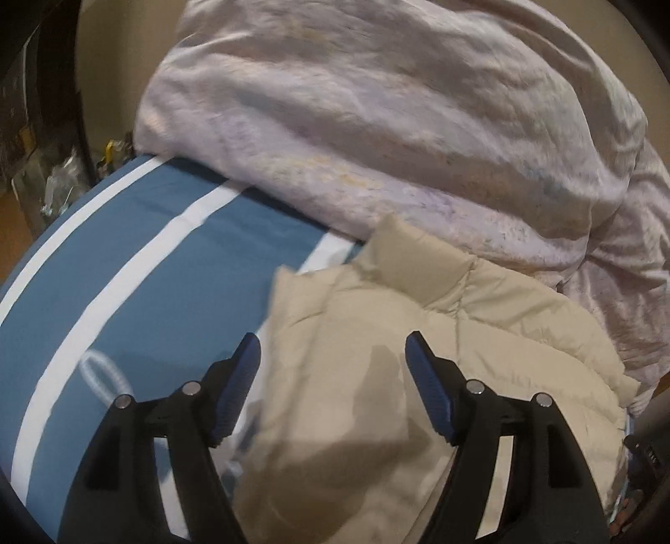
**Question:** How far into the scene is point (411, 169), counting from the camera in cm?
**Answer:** 21.0 cm.

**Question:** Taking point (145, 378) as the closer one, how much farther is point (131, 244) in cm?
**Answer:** 5.4 cm.

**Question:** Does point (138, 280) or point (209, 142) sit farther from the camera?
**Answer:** Point (209, 142).

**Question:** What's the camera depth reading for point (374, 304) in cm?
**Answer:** 16.1 cm.

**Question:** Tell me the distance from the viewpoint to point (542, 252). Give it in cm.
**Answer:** 20.0 cm.

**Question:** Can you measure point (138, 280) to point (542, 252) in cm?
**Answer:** 37.5 cm.

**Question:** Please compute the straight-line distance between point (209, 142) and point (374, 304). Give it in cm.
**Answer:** 22.7 cm.

